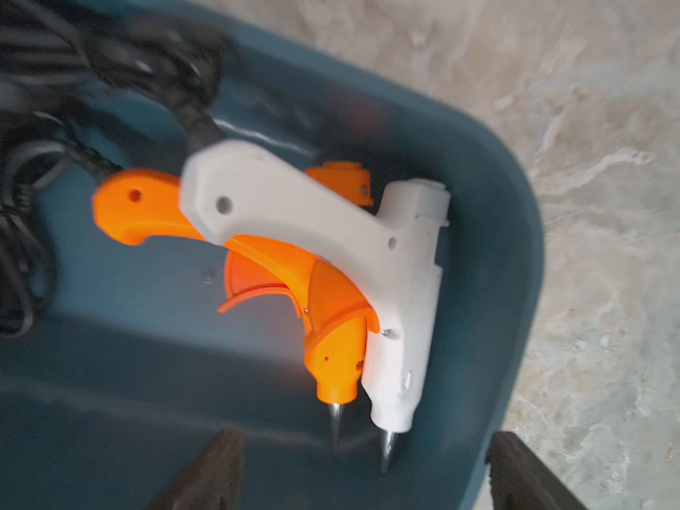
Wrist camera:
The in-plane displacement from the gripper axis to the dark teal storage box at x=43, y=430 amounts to 143 mm left and 47 mm down.
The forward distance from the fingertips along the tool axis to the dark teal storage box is 39 mm.
